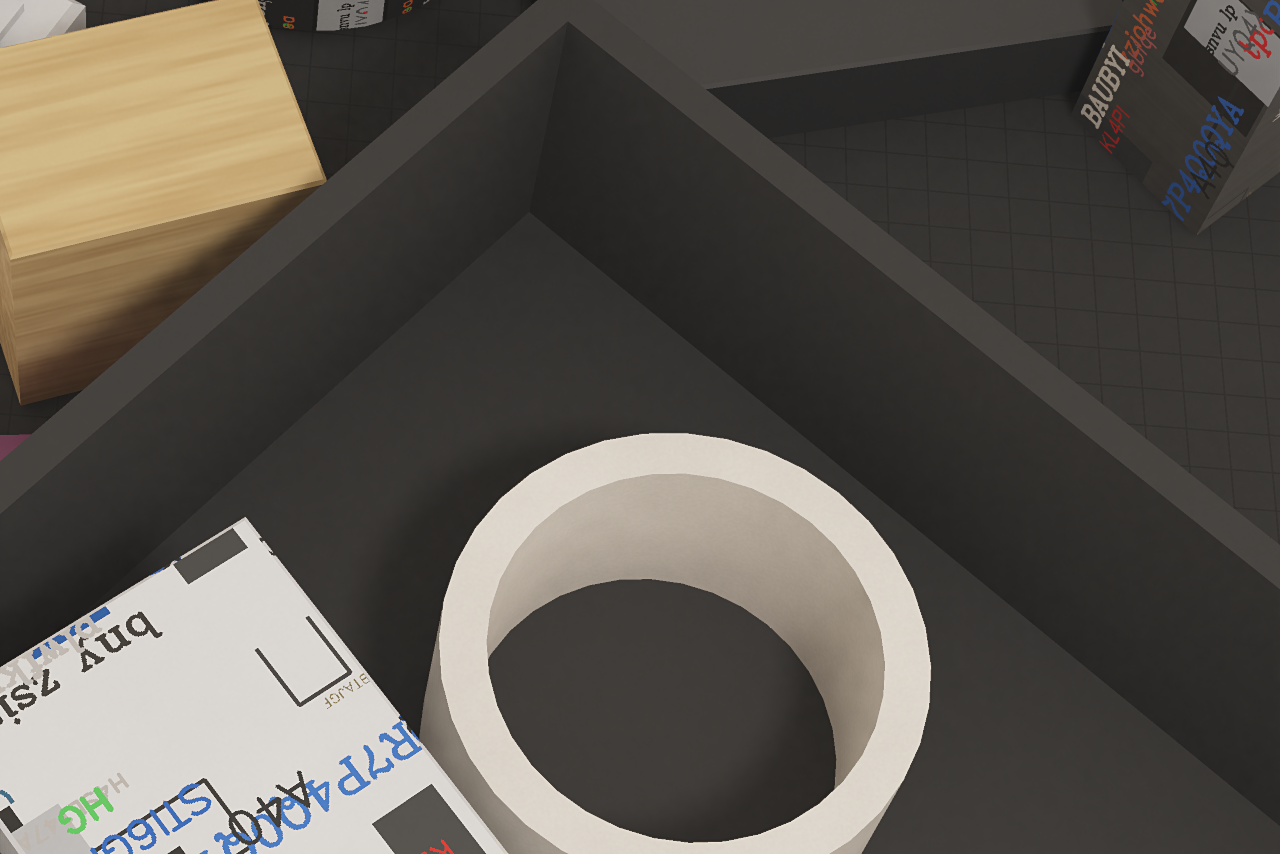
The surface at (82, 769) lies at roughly 532 millimetres from the camera.
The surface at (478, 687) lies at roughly 581 millimetres from the camera.
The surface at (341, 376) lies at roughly 660 millimetres from the camera.
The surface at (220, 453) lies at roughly 631 millimetres from the camera.
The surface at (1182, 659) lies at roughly 627 millimetres from the camera.
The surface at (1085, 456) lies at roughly 602 millimetres from the camera.
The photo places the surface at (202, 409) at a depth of 606 millimetres.
